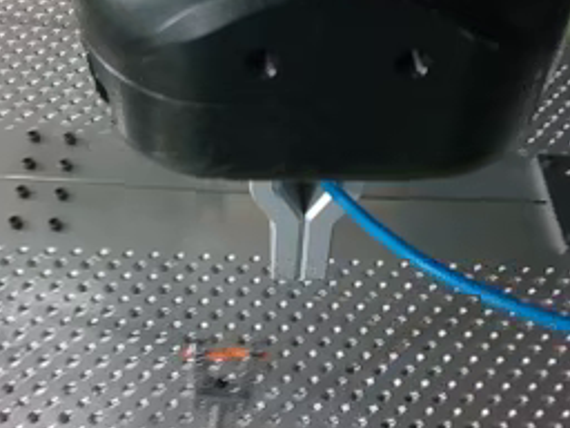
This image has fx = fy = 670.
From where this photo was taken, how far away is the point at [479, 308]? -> 21.1 in.
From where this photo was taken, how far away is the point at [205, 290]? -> 20.2 in.
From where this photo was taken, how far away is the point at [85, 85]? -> 24.3 in.
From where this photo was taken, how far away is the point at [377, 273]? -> 21.4 in.
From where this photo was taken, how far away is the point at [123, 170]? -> 22.4 in.
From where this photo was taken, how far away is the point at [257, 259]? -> 21.1 in.
